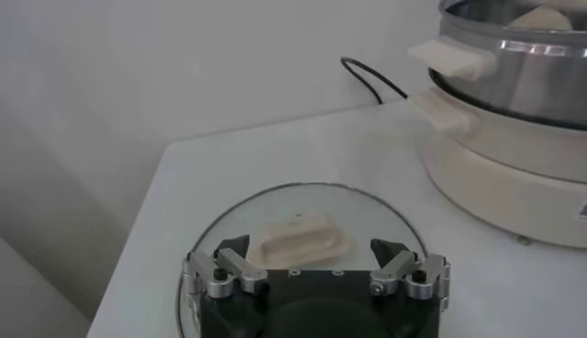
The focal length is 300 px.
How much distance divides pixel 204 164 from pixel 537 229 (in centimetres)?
47.2

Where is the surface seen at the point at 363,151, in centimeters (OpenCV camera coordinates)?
(11.3, -3.2, 50.0)

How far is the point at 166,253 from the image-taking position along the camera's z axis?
0.39 m

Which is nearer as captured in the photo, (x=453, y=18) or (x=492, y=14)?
(x=453, y=18)

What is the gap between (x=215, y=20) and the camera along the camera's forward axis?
1.638 feet

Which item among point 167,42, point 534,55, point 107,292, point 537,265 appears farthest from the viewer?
point 167,42

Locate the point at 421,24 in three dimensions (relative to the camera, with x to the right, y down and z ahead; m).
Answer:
(0.225, -0.259, 0.533)

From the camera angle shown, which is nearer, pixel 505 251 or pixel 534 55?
pixel 534 55

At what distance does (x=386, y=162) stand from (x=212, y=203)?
27.3 centimetres

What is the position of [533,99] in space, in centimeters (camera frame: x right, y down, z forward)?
(20.5, -6.1, 25.6)

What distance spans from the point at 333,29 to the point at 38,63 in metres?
0.51

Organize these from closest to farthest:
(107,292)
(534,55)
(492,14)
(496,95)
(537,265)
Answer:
1. (534,55)
2. (496,95)
3. (537,265)
4. (107,292)
5. (492,14)

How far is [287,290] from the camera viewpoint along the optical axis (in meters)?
0.15

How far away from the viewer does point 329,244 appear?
0.32m

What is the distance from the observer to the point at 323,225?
1.010ft

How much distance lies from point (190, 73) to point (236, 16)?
13.0cm

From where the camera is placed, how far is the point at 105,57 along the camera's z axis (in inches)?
20.15

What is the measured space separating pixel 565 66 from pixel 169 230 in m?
0.46

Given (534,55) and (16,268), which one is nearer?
(534,55)

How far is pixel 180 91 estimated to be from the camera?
559mm

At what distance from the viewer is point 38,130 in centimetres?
56.7

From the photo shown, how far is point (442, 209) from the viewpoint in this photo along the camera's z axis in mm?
383

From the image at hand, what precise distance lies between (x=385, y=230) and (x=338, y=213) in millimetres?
62
